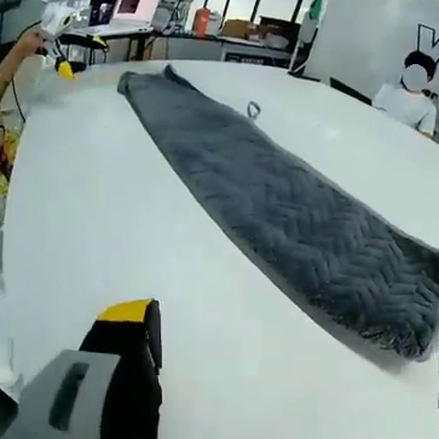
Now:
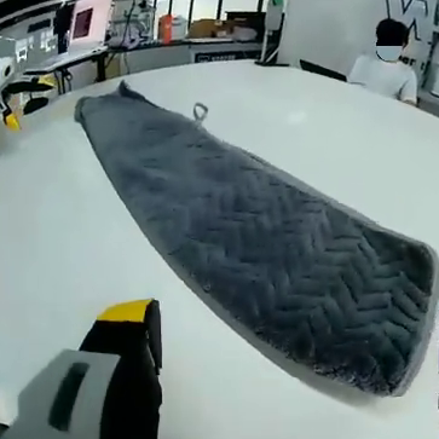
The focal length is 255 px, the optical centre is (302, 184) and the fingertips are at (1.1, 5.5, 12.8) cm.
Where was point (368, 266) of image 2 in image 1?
[397, 263]
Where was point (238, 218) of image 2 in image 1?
[293, 207]
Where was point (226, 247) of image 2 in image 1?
[285, 229]
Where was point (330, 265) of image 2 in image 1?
[369, 257]
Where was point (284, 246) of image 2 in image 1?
[333, 236]
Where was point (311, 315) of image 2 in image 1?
[359, 290]
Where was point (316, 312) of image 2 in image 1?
[362, 289]
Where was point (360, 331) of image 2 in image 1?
[397, 307]
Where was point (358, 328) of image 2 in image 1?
[394, 305]
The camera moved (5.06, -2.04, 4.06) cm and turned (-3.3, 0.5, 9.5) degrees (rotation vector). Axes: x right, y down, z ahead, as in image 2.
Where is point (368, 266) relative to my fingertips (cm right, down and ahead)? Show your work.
Same point in image 1: (397, 263)
Lens distortion: too large to triangulate
Depth: about 20.4 cm
Right of the camera: about 5.7 cm
Down from the camera: about 7.1 cm
From the fingertips = (right, down, depth) - fingertips = (5.7, 7.1, 20.4) - (1.1, 5.5, 12.8) = (4.6, 1.6, 7.6) cm
Is that point where the fingertips would close? no
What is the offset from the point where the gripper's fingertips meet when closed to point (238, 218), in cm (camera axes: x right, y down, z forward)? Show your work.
Same point in image 1: (293, 207)
Lens distortion: small
Without the rotation = (293, 207) rotated by (3.3, -0.5, -9.5) degrees = (294, 194)
Shift in x = 294 - 238 = 56 px
Pixels from centre = 294 - 302 = -8 px
Depth = (focal length * move right - pixels from centre * move ahead) / shift = (255 * 5.06 - (-8) * 4.06) / 56 = (1290.3 - (-32.48)) / 56 = 1322.78 / 56 = 23.6 cm
Right of the camera = (x - centre x) * depth / focal length = (238 - 302) * 23.6 / 255 = -5.9 cm
Down from the camera = (y - centre y) * depth / focal length = (218 - 184) * 23.6 / 255 = 3.1 cm
From the fingertips = (right, down, depth) - fingertips = (-5.9, 3.1, 23.6) - (1.1, 5.5, 12.8) = (-7.0, -2.4, 10.8) cm
Is that point where the fingertips would close? no
